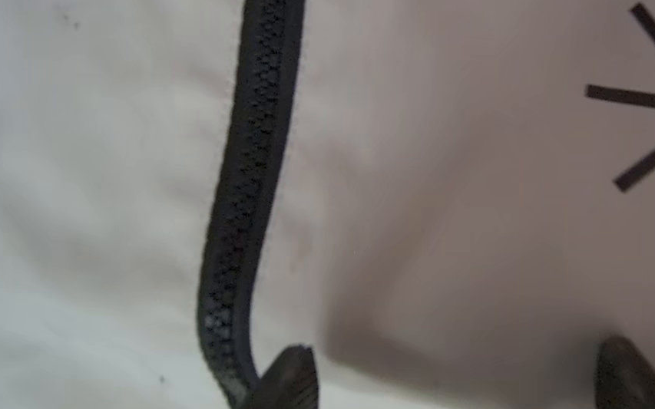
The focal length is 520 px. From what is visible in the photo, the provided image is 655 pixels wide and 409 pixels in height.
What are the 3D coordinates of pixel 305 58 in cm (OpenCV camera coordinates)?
(-0.4, -2.8, 10.7)

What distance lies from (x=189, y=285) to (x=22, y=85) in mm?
56

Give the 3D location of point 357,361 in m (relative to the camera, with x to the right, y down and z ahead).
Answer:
(0.008, 0.031, 0.121)

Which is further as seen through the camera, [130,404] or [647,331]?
[130,404]

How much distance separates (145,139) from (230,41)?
0.03 m

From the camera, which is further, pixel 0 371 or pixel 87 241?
pixel 0 371

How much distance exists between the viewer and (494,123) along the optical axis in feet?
0.32

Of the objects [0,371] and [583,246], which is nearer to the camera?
[583,246]

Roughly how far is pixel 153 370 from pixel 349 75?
8.0cm

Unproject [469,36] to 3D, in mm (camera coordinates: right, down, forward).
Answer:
(28, -31, 95)

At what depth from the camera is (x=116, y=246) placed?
0.13 m

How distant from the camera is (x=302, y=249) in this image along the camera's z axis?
11.7cm

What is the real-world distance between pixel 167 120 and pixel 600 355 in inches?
3.87

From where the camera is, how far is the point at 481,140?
0.10 meters

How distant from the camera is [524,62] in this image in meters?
0.09

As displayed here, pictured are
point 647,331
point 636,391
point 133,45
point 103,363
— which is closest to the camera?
point 636,391

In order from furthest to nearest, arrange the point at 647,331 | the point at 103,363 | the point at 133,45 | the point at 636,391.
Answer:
the point at 103,363 → the point at 133,45 → the point at 647,331 → the point at 636,391

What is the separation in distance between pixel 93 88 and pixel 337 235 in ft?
0.20

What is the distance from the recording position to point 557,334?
0.344 feet

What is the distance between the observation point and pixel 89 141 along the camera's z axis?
12.6 cm

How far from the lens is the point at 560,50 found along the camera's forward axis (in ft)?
0.30

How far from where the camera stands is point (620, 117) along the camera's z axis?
90mm
